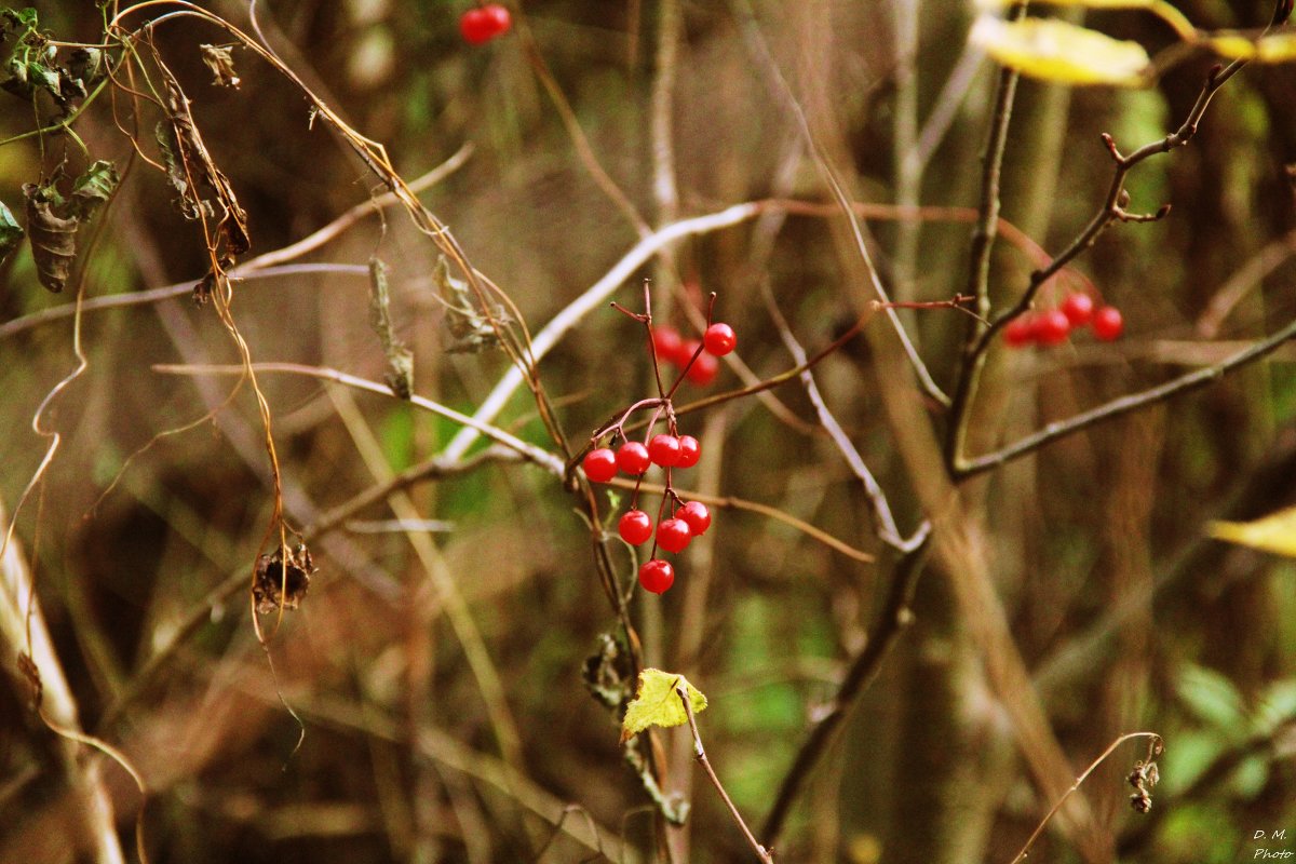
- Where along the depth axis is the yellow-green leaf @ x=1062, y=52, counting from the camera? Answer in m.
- Close to 0.310 m.
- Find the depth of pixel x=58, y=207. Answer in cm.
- Estimated at 33.9 cm.
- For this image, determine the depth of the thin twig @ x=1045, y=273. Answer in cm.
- Roughly 33.8 cm.
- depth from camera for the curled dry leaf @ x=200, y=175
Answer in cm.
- The camera is 32.8 cm from the curled dry leaf @ x=200, y=175.
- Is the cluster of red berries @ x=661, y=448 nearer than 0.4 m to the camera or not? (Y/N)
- Y.
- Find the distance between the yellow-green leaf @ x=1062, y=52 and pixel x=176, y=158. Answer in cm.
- The distance is about 21.8 cm.
